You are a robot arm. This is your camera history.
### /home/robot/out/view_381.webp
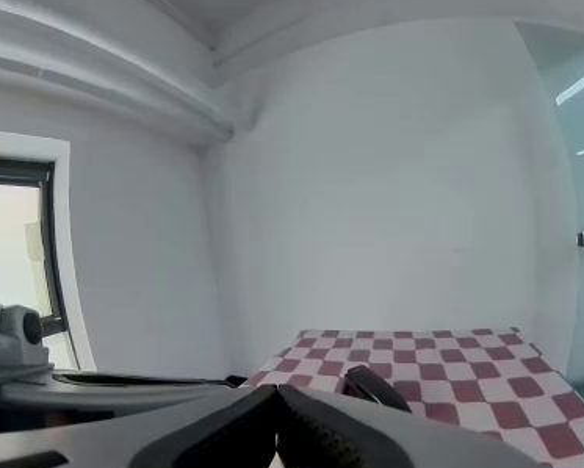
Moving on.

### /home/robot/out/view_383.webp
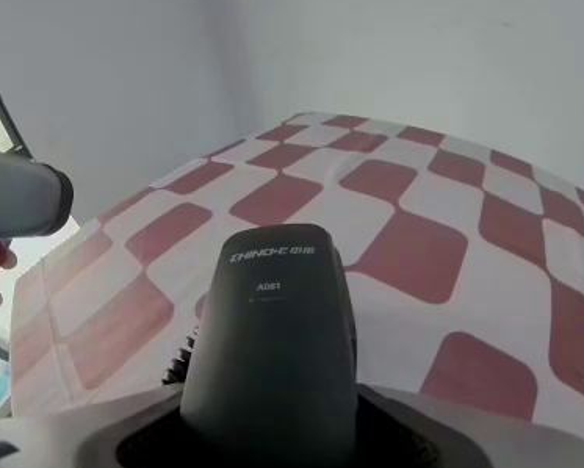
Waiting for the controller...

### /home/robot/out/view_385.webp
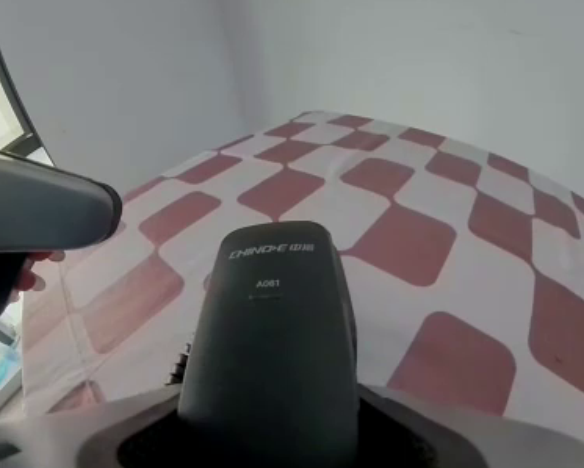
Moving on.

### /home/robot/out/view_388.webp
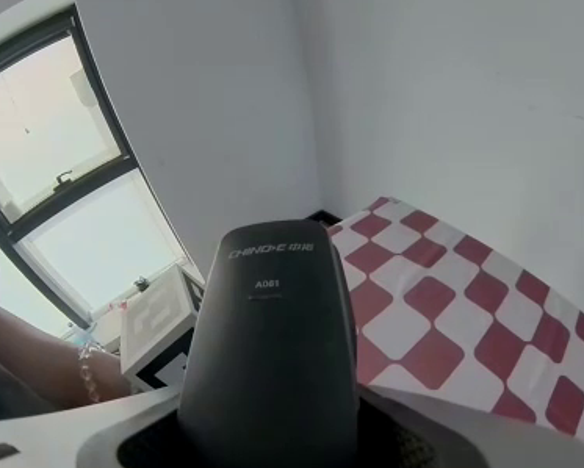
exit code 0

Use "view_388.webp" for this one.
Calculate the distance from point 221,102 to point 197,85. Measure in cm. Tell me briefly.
14.4 cm
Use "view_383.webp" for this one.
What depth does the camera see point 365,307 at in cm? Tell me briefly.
About 13.1 cm.
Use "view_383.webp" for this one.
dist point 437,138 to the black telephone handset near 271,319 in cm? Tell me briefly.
Around 38.7 cm.
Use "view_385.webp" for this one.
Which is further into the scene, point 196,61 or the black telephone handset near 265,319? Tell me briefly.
Point 196,61.
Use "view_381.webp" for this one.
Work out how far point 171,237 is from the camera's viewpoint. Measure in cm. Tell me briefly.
Roughly 146.4 cm.
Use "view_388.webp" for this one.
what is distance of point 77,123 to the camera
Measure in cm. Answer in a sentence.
The camera is 94.6 cm from point 77,123.
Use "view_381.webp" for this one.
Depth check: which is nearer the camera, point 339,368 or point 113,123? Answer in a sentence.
Point 339,368 is in front.
